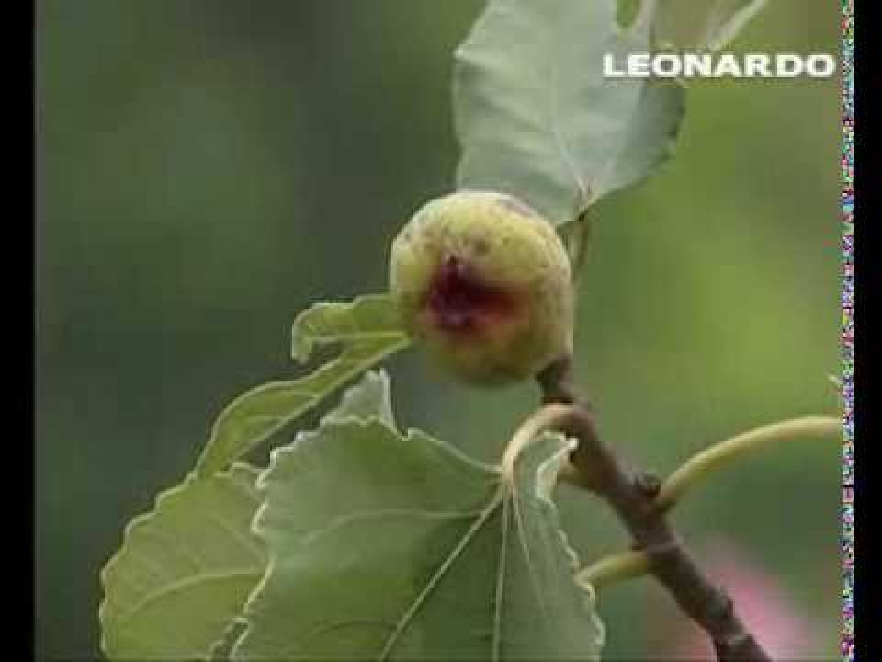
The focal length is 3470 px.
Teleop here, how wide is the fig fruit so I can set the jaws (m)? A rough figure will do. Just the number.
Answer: 0.03
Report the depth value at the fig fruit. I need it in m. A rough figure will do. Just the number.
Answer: 0.50
